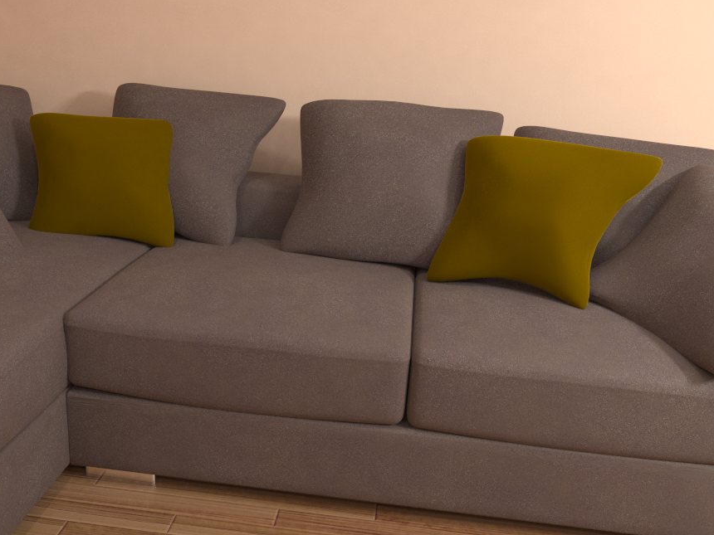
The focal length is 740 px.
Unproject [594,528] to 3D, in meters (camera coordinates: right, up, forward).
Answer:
(0.68, -0.75, 2.12)

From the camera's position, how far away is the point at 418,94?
3.21 metres

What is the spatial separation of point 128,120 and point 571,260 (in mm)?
1726

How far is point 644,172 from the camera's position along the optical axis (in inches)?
92.8

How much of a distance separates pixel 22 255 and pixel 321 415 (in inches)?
45.6

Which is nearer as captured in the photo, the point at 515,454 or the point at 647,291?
the point at 515,454

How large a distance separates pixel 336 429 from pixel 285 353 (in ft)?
0.89

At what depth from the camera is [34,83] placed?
3.34m

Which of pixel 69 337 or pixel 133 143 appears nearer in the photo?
pixel 69 337

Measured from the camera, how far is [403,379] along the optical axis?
2035mm

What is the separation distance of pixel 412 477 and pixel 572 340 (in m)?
0.60

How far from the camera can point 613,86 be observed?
3124 mm

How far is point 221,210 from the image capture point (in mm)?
2790

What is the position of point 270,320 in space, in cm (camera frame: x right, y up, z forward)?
(-25, -15, 209)

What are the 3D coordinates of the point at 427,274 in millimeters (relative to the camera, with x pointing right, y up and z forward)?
(246, -26, 2560)

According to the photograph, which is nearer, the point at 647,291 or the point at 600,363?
the point at 600,363

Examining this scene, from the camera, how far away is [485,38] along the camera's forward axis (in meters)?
3.11

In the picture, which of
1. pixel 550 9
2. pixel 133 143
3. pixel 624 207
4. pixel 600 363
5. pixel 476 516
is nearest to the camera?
pixel 600 363

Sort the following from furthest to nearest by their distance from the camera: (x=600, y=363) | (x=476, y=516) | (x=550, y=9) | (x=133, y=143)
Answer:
(x=550, y=9), (x=133, y=143), (x=476, y=516), (x=600, y=363)

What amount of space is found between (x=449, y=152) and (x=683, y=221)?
0.82 metres

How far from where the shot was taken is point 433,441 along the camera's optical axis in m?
2.08

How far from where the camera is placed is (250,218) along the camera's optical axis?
117 inches

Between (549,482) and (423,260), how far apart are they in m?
0.90
